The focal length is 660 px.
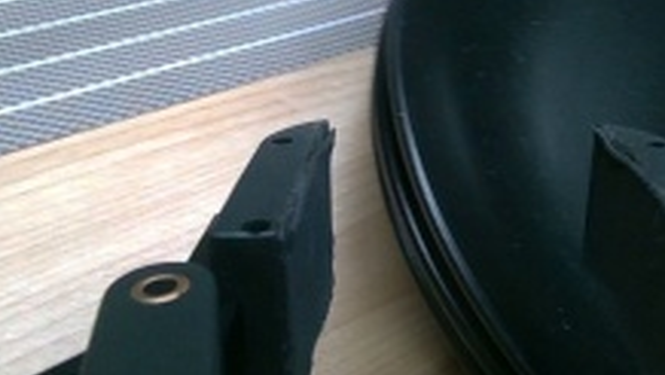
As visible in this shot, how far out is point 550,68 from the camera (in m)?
0.165

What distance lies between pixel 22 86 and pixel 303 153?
0.105 metres

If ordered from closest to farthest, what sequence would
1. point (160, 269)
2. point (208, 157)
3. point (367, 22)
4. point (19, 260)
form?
point (160, 269) → point (19, 260) → point (208, 157) → point (367, 22)

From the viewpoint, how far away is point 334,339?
150mm

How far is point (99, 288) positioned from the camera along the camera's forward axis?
14.8 cm

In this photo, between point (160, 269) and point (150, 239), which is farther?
point (150, 239)

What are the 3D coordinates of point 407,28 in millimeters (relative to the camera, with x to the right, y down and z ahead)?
(16, -33, 136)

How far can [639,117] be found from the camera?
17.2 cm

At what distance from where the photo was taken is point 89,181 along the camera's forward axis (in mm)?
161

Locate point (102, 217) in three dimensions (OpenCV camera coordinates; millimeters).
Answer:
(-52, 7, 157)

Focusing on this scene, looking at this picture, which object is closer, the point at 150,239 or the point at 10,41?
the point at 150,239

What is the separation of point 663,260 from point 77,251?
0.122 m

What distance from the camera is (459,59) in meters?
0.147

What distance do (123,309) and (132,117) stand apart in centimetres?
10.8

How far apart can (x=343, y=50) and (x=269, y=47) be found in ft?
0.072

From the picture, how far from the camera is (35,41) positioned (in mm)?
180

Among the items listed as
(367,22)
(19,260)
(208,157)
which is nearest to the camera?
(19,260)

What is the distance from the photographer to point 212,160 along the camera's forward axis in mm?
170

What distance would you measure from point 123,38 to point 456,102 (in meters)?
0.099

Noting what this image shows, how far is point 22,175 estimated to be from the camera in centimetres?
15.9

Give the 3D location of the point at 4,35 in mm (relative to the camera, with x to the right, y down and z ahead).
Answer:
(-85, -40, 180)

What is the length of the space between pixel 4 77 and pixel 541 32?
13.7cm

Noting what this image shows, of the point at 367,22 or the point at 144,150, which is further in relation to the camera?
the point at 367,22
